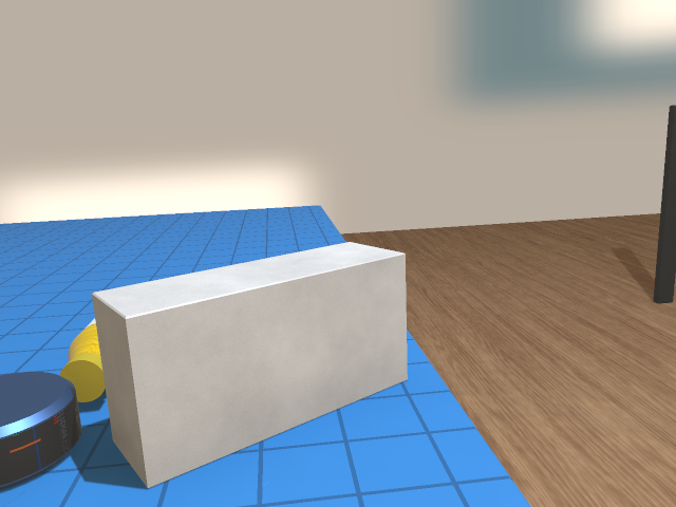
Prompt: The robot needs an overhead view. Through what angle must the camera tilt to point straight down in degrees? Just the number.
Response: 78

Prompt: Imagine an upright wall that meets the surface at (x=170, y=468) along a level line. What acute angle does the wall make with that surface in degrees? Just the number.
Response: 0

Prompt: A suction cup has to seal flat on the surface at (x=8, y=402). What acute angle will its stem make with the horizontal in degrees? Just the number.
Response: 90

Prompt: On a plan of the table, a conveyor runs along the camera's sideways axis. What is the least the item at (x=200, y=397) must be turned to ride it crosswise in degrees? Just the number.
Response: 53

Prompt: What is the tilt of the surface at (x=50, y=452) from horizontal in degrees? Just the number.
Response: 90

